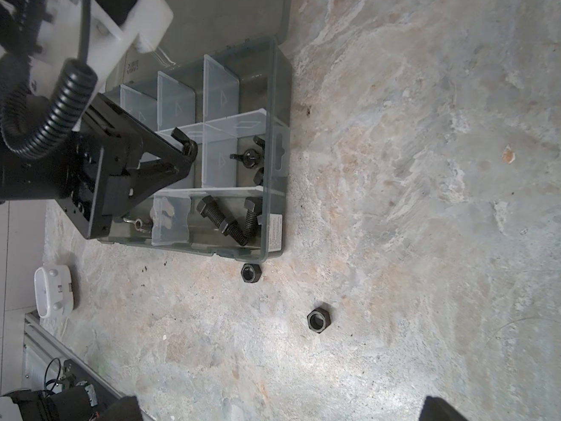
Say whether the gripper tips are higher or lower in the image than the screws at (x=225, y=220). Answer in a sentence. In the image, the gripper tips appear lower than the screws at (x=225, y=220).
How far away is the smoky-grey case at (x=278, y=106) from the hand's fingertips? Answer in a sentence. Distance from the claw tips to the smoky-grey case at (x=278, y=106) is estimated at 25.6 centimetres.
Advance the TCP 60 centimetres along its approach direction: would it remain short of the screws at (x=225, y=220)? No
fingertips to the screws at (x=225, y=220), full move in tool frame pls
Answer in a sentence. The TCP reaches the screws at (x=225, y=220) after a tool-frame translation of 5.9 centimetres left, 3.4 centimetres down and 24.9 centimetres forward.
